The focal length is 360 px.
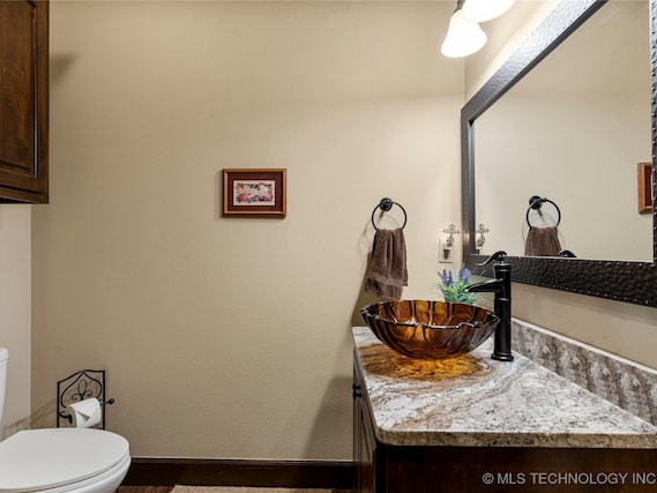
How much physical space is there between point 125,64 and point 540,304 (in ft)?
7.09

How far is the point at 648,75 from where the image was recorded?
76 centimetres

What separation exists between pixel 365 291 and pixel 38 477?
139 centimetres

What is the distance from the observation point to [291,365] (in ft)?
5.97

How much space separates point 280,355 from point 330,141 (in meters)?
1.11

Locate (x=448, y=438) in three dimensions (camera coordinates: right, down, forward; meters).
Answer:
(0.22, 0.36, 0.67)

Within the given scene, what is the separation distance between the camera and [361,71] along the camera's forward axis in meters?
1.81

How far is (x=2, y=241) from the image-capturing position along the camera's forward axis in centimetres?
169

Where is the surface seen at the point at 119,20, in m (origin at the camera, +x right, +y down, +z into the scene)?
(-1.07, -1.16, 1.82)

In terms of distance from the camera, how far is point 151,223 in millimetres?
1818

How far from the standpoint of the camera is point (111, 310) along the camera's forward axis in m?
1.83

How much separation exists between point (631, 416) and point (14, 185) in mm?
2080

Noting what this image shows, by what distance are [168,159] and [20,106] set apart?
59cm

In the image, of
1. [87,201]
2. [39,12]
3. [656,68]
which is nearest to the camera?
[656,68]

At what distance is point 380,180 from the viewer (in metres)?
1.81

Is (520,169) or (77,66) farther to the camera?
(77,66)

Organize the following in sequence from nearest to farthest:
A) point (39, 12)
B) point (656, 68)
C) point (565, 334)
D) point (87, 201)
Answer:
point (656, 68) → point (565, 334) → point (39, 12) → point (87, 201)

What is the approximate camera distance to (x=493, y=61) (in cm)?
150

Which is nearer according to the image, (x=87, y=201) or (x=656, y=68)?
(x=656, y=68)

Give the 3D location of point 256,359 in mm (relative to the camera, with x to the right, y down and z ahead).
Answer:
(-365, 576, 1821)

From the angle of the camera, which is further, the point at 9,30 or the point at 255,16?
the point at 255,16

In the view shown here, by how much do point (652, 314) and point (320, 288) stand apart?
4.19ft

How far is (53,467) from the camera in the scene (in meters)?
1.21
